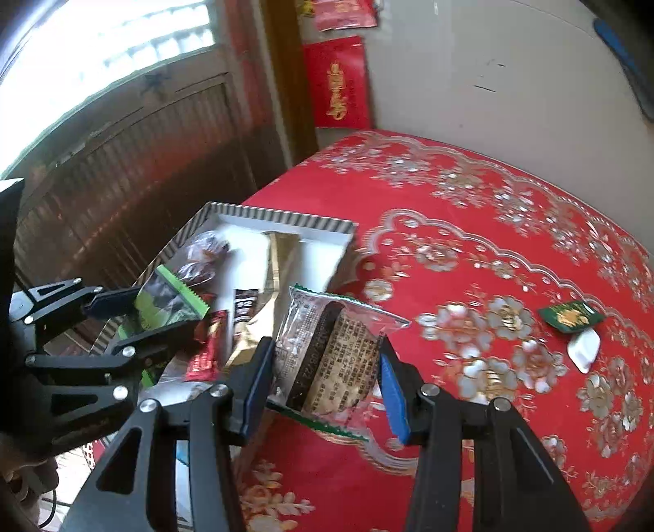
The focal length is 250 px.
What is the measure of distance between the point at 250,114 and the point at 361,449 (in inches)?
26.85

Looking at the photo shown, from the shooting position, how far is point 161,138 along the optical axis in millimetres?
376

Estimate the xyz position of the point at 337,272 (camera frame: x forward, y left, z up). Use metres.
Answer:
(0.228, -0.012, 0.003)

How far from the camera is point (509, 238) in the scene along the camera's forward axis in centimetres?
26.6

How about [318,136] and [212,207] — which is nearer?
[212,207]

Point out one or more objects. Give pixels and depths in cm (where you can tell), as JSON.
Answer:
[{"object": "box", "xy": [285, 216], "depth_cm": 28.2}, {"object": "red flowered tablecloth", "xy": [490, 228], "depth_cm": 28.0}, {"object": "small white packet", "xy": [584, 349]}, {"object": "dark green sachet", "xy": [570, 315]}, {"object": "clear-wrapped brown cake packet", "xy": [331, 351]}]

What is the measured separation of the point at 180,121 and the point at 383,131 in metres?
0.467

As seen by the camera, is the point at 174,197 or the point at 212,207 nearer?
the point at 212,207

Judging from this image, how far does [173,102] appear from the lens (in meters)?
0.351

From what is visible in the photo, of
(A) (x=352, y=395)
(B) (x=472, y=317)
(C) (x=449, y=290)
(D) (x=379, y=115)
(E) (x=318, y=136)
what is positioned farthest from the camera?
(E) (x=318, y=136)

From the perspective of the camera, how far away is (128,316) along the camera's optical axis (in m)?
0.142

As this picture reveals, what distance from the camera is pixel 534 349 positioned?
173mm

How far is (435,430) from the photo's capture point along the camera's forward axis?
0.054 m

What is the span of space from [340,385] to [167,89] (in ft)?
1.874

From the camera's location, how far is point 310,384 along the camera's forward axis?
0.098m

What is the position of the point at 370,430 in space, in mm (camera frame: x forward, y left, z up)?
(162, -34, -116)

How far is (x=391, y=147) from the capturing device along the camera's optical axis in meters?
0.464

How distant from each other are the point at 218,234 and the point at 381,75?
1.682 feet
